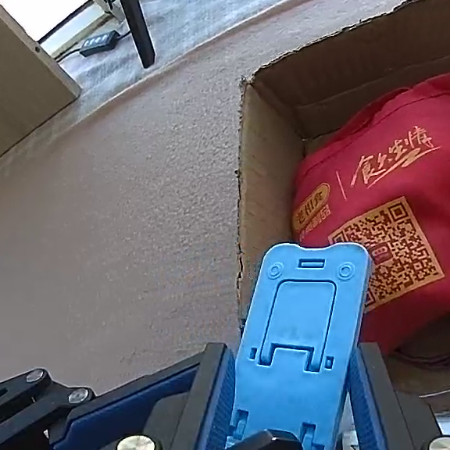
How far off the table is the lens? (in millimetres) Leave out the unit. 216
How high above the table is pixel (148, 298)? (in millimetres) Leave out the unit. 0
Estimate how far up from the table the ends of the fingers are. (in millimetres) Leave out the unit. 99
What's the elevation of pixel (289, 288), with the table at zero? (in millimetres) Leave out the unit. 97
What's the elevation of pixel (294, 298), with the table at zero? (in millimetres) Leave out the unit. 96
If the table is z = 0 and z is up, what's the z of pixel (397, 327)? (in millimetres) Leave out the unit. 37
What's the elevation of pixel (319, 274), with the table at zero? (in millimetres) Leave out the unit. 96
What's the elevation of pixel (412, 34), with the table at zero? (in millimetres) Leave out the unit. 50
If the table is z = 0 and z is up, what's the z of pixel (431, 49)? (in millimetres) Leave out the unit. 37
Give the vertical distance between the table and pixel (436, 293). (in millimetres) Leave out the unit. 48
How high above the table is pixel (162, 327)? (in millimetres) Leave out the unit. 0
